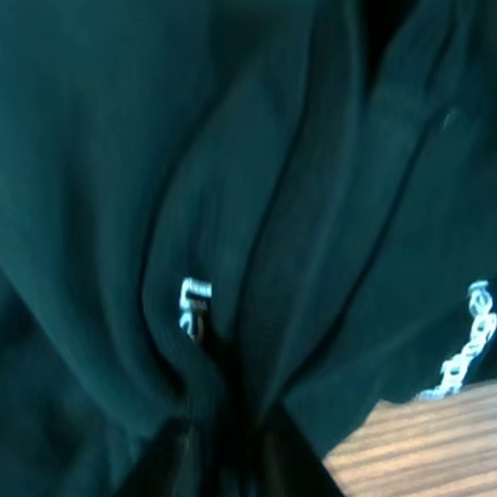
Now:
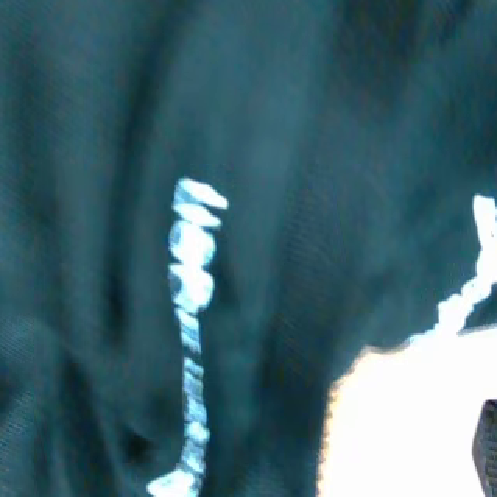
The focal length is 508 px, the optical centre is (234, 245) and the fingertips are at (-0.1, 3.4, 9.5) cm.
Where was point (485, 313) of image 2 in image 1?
[485, 368]
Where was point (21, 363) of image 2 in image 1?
[82, 422]
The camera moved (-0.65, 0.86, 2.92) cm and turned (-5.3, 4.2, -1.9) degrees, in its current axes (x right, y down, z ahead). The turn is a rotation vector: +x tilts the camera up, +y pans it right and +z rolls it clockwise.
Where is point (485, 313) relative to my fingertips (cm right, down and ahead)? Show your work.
Same point in image 1: (485, 368)
Lens distortion: small
With the camera's turn undone = (485, 368) rotated by (5.3, -4.2, 1.9) degrees = (433, 323)
Shift in x = 433 - 485 = -52 px
Pixels from centre = 433 - 234 = 199 px
Depth = (focal length * move right - pixels from centre * move ahead) / shift = (508 * (-0.65) - 199 * 2.92) / (-52) = (-330.2 - 581.08) / (-52) = -911.28 / (-52) = 17.5 cm
Right of the camera = (x - centre x) * depth / focal length = (485 - 234) * 17.5 / 508 = 8.6 cm
Down from the camera = (y - centre y) * depth / focal length = (313 - 245) * 17.5 / 508 = 2.3 cm
Offset = (right, down, depth) - fingertips = (8.6, 2.3, 17.5) - (-0.1, 3.4, 9.5) = (8.7, -1.1, 8.0) cm
If I closed now, would that point be between the fingertips? no
